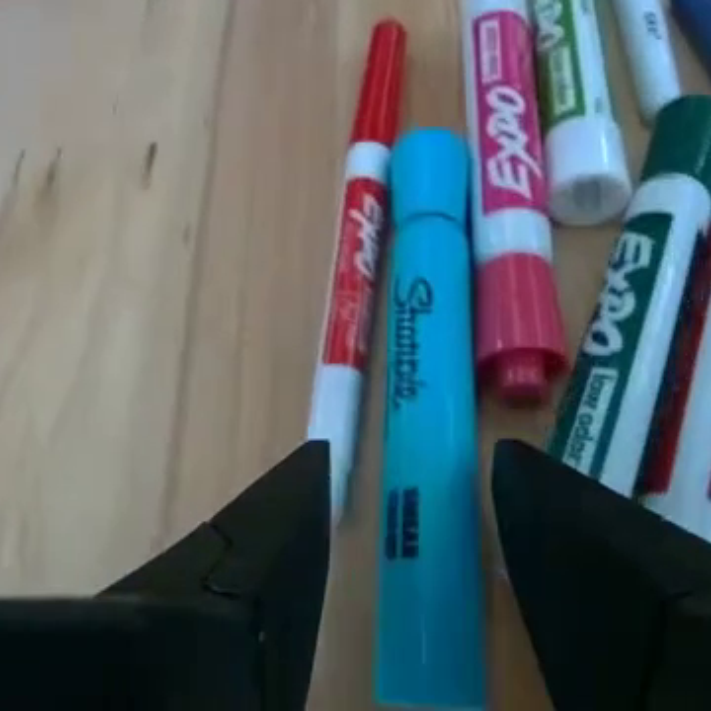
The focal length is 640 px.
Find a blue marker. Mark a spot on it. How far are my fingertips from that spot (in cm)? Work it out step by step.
Where the fingertips would meet: at (419, 473), depth ≈ 11.0 cm
Blue marker: at (427, 664), depth ≈ 9.7 cm
Ahead = object depth − fingertip depth = 9.7 − 11.0 = -1.3 cm
Right of the fingertips ≈ 0.0 cm
Down from the fingertips ≈ 2.7 cm
Distance = √(ahead² + right² + down²) = √((-1.3)² + 0.0² + 2.7²) = 3.0 cm
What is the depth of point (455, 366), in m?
0.120
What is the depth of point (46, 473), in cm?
13.2
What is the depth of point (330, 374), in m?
0.127
